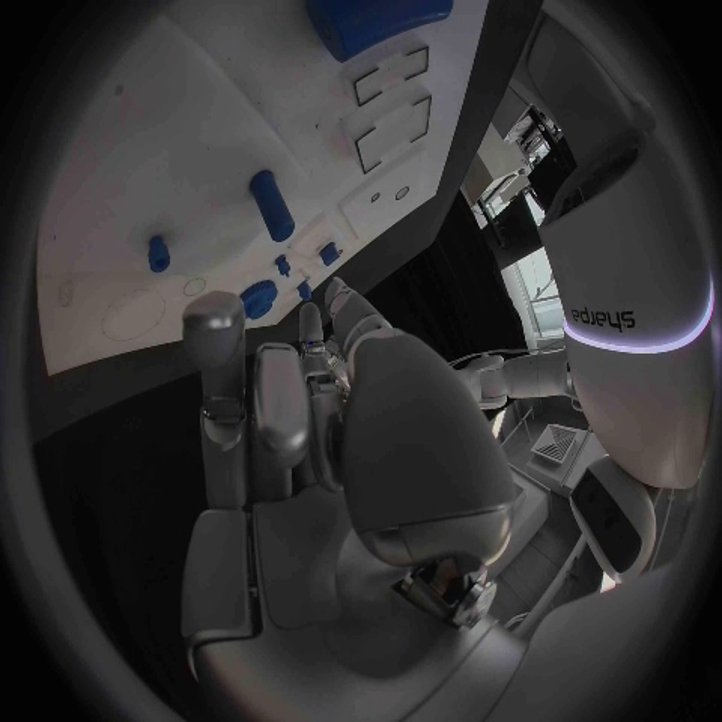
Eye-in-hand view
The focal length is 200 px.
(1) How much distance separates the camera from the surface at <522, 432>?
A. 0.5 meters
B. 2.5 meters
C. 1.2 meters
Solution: B. 2.5 meters
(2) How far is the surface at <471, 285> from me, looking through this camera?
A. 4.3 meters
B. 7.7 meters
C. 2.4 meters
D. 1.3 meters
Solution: D. 1.3 meters
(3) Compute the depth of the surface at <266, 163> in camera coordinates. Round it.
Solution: 0.1 meters
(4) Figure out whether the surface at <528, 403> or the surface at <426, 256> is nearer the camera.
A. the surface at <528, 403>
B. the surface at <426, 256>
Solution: B. the surface at <426, 256>
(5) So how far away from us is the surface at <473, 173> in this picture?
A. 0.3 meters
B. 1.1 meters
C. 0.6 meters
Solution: B. 1.1 meters
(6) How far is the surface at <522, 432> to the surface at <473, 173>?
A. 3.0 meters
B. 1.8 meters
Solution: A. 3.0 meters
